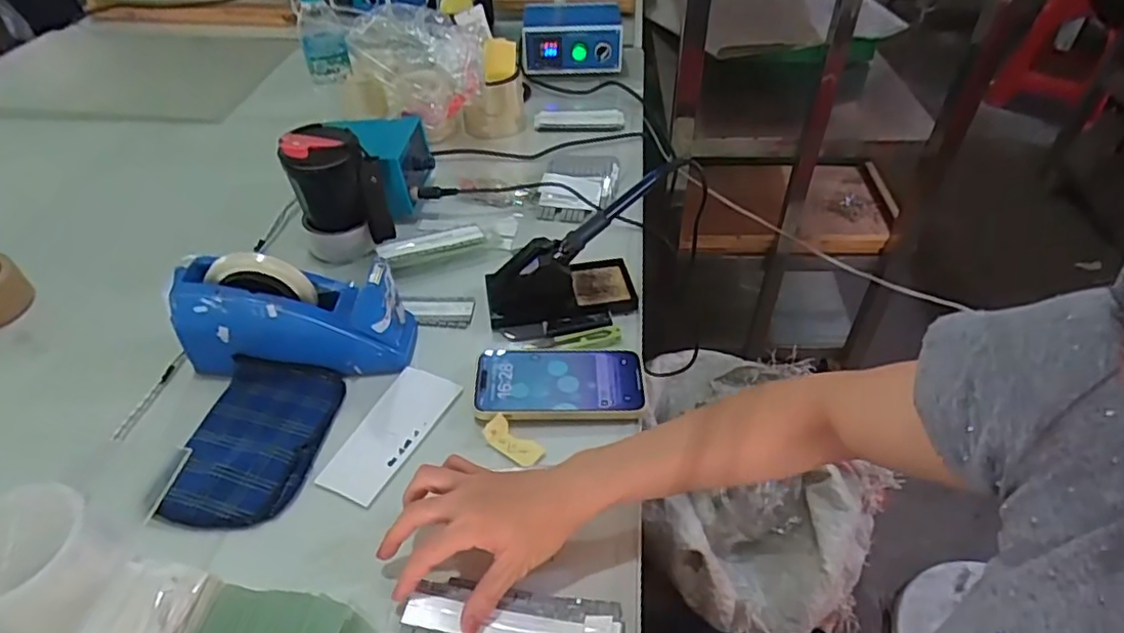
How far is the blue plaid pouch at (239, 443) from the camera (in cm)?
57.7
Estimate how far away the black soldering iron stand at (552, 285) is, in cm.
69.5
